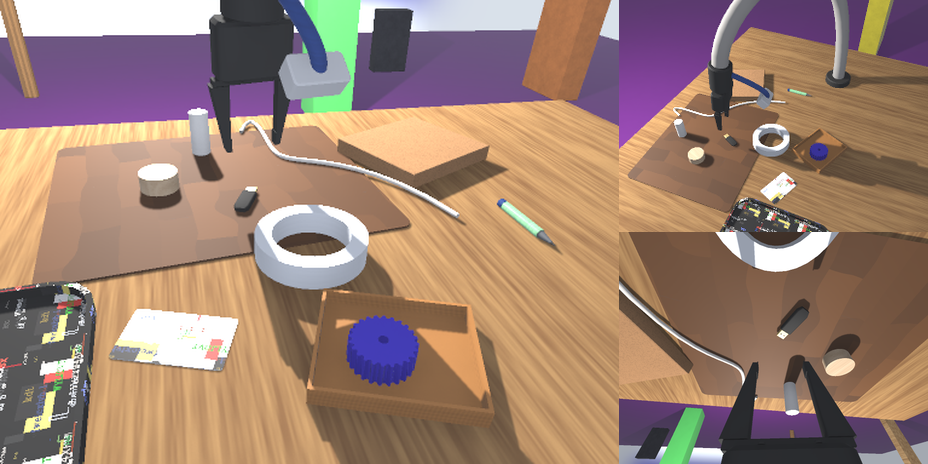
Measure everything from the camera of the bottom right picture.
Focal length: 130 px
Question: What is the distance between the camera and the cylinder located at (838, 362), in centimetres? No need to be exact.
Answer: Approx. 21 cm.

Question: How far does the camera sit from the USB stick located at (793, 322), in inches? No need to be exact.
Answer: Approx. 7 in.

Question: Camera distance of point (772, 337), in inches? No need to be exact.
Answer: Approx. 8 in.

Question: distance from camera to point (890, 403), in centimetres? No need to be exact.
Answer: Approx. 35 cm.

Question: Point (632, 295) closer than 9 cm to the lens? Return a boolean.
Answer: False

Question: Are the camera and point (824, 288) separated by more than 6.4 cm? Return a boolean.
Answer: True

